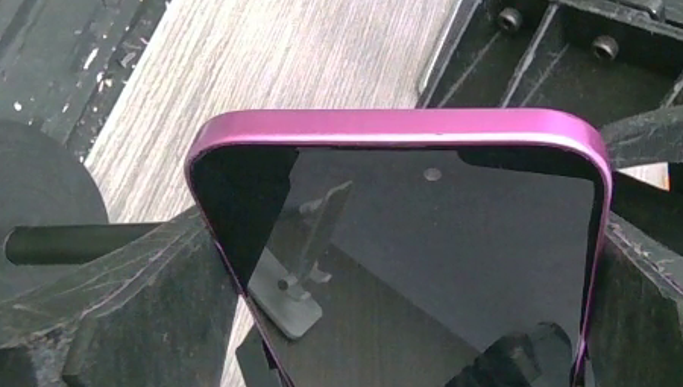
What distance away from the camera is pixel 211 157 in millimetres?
108

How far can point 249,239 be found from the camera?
121 millimetres

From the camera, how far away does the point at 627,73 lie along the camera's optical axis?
0.16 m

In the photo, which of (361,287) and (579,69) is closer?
(361,287)

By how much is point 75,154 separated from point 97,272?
270 millimetres

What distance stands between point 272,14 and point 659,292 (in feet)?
1.21

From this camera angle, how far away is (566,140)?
3.76 inches

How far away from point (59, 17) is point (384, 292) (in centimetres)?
29.5

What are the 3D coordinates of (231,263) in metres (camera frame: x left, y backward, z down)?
(0.020, -0.128, 0.013)

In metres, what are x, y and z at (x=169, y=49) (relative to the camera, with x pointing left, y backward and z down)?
(0.097, -0.384, -0.083)

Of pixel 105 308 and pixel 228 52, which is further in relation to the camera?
pixel 228 52

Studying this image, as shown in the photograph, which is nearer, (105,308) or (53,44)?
(105,308)

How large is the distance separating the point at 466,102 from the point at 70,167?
23.8 cm

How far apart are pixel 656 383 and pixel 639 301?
1.2 centimetres

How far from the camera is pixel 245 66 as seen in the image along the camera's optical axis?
1.344 feet

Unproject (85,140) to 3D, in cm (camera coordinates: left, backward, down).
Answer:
(13.1, -35.7, -2.8)

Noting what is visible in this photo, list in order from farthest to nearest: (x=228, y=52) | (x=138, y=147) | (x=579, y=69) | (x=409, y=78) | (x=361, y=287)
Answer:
(x=409, y=78), (x=228, y=52), (x=138, y=147), (x=579, y=69), (x=361, y=287)

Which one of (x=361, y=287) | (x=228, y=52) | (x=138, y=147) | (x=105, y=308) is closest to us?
(x=105, y=308)

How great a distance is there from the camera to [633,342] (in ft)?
0.34

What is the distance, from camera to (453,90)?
184 millimetres

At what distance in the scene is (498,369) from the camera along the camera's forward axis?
0.14 metres

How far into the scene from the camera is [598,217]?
10.5 cm

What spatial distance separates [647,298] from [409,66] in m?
0.40
